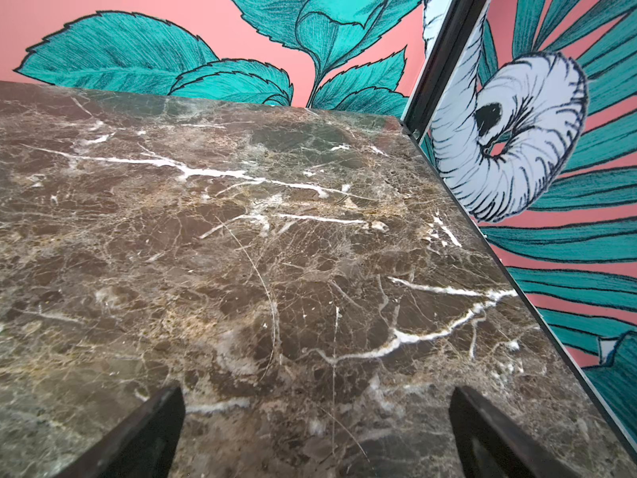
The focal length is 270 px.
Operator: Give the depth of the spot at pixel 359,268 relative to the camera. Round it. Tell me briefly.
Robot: Maybe 22 cm.
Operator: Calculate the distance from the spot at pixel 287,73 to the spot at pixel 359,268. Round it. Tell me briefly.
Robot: Around 31 cm, point to point.
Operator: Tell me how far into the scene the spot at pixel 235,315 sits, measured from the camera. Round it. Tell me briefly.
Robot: Depth: 18 cm.
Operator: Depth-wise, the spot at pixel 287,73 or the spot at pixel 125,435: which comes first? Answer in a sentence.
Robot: The nearer one is the spot at pixel 125,435.
